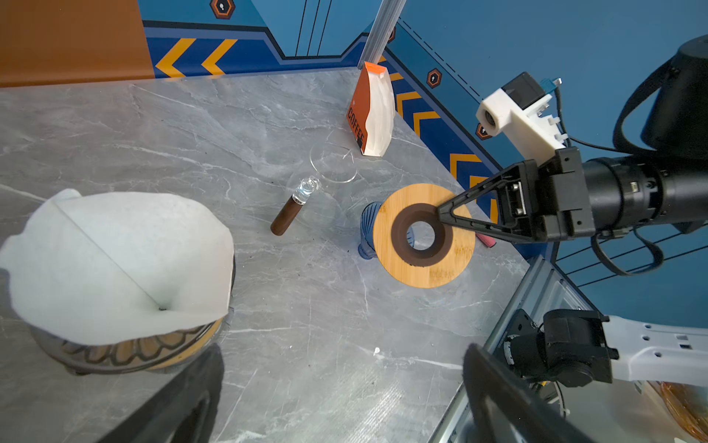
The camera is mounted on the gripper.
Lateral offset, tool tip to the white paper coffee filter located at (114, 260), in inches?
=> Seen from the wrist camera, the white paper coffee filter located at (114, 260) is offset from the fingertips by 6.5 in left.
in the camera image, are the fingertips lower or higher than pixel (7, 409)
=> The fingertips are higher in the camera image.
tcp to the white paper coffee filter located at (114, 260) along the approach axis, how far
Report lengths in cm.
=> The along-axis distance from the fingertips to the white paper coffee filter located at (114, 260) works out to 8.8 cm.
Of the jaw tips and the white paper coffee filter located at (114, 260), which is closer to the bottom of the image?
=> The jaw tips are nearer the bottom of the image than the white paper coffee filter located at (114, 260).
